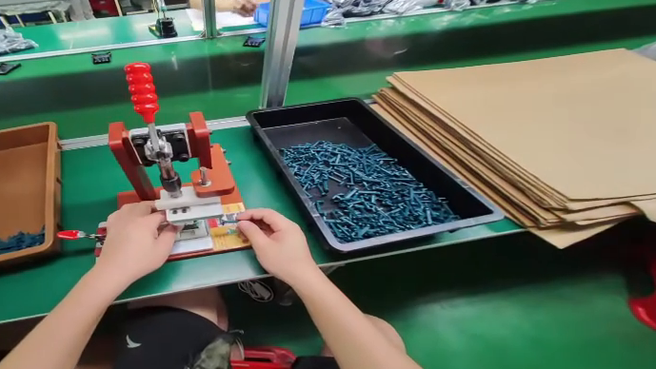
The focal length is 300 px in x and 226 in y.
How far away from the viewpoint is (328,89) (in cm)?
79.5

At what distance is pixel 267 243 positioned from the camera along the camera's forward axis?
39.4 centimetres

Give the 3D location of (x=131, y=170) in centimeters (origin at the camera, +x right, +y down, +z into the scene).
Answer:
(-22.9, -1.9, 30.9)

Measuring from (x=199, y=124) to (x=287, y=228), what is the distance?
212mm

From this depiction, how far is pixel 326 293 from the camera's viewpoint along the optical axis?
38.8 cm

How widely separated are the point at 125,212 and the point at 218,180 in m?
0.141

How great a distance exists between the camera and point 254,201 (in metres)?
0.582

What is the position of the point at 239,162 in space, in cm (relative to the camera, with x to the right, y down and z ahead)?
(-16.9, -5.8, 59.0)

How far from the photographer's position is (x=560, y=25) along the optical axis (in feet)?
4.287

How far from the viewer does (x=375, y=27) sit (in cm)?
133.6

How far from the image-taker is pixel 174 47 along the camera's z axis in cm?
98.4

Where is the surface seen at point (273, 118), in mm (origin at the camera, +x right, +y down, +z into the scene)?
(-114, -197, 671)

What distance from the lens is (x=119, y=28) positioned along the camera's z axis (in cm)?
256.1

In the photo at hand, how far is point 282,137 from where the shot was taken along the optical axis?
633mm
